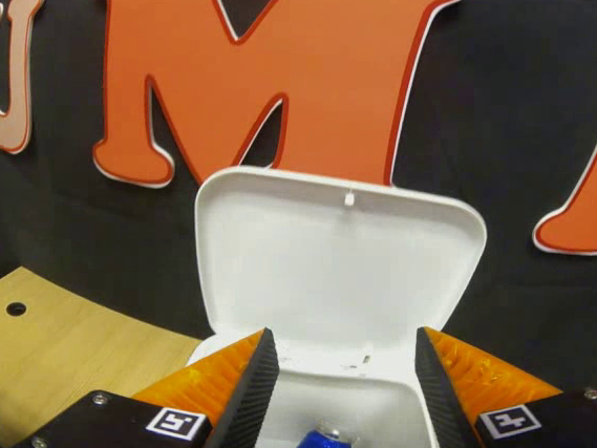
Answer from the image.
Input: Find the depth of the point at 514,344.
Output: around 0.411 m
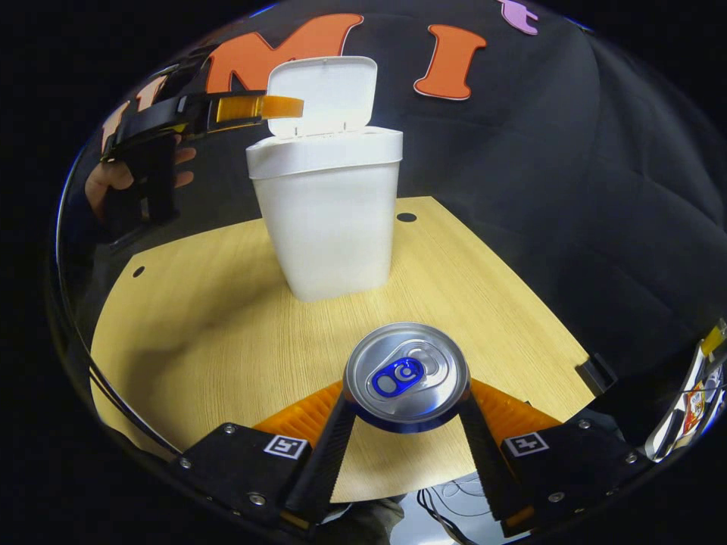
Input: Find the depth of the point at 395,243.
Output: around 0.485 m
